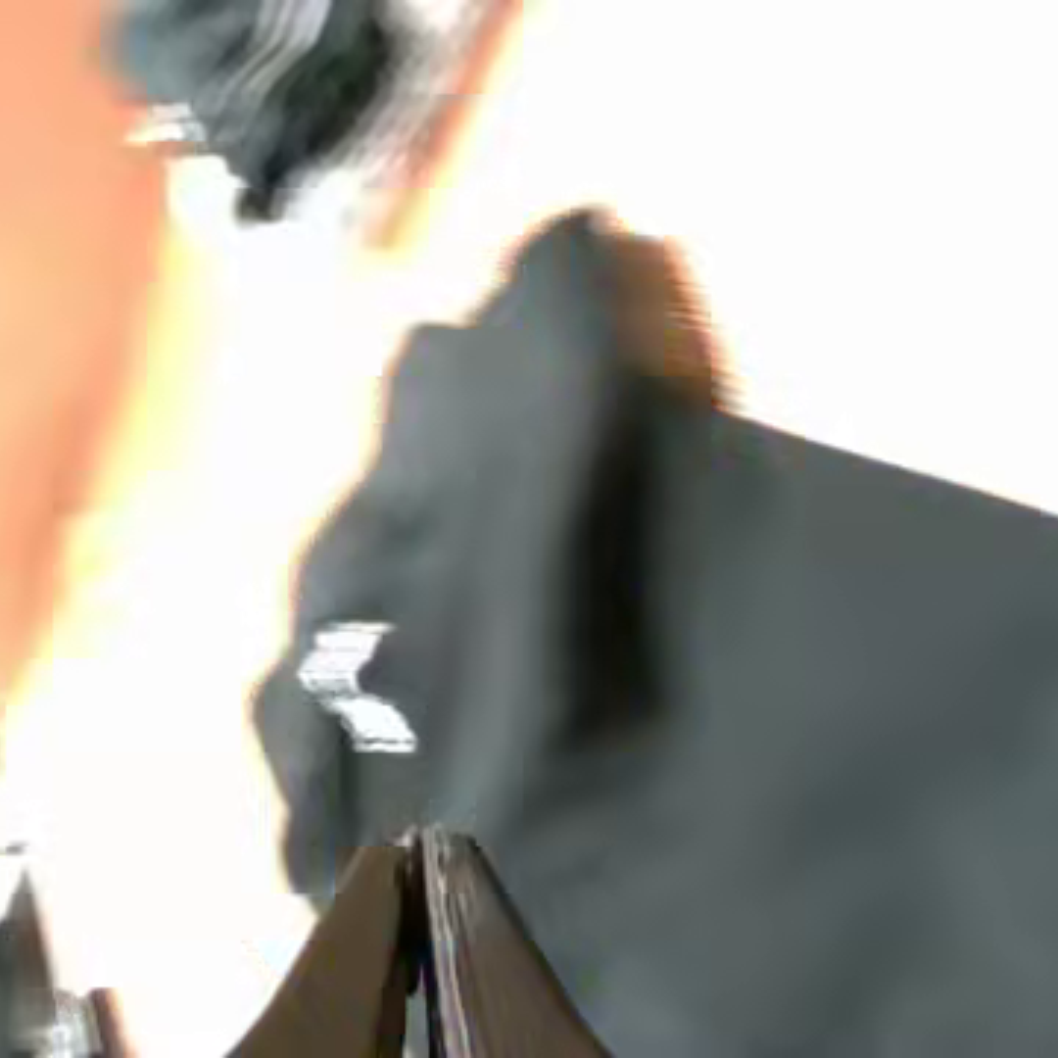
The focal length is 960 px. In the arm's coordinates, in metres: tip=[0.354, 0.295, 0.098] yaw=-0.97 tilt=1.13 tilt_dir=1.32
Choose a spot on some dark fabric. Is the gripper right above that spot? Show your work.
Dark fabric: at (894, 762)
Going straight down, the gripper lands at: (948, 864)
Error right in the picture ≈ -0.005 m
Error up in the picture ≈ 0.016 m
Picture right, in the arm's axes = (cos(yaw), sin(yaw)) = (cos(-0.97), sin(-0.97)) = (0.565, -0.825)
Picture up, in the arm's axes = (-sin(yaw), cos(yaw)) = (0.825, 0.565)
Move = error right × picture right + error up × picture up = -0.005 × (0.565, -0.825) + 0.016 × (0.825, 0.565) = (0.010, 0.013) m
New position = tip + move = (0.354, 0.295) + (0.010, 0.013) = (0.364, 0.308) m
Length of the move = √(0.010² + 0.013²) = 0.016 m
Lined up (within 0.02 m)? 0.016 < 0.02, so yes
